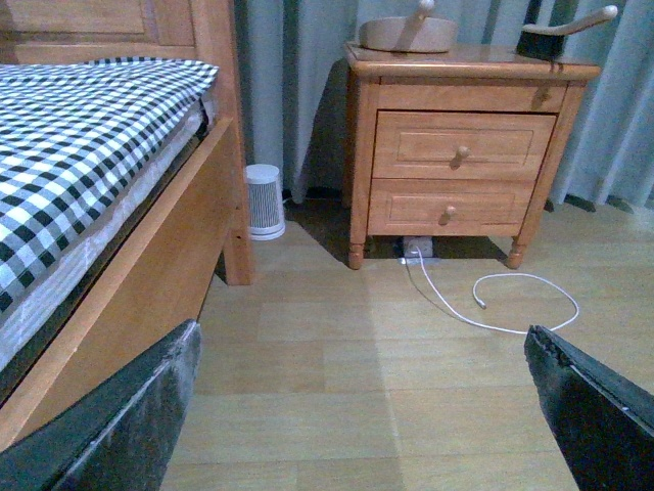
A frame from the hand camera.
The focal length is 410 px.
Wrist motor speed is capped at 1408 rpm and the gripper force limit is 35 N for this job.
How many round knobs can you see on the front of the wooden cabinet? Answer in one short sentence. I can see two round knobs on the front of the cabinet.
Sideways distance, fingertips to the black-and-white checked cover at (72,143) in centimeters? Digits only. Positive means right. -23.2
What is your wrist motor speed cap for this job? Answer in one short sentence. My wrist motor speed is capped at 1408 rpm.
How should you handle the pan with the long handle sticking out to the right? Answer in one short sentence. I should grip it firmly by its handle and keep it level as I lift it.
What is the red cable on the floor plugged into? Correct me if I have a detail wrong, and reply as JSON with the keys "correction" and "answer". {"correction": "The cable on the floor is white, not red.", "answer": "It leads to a small pale block on the floor under the wooden cabinet, but I can't tell whether it is plugged in."}
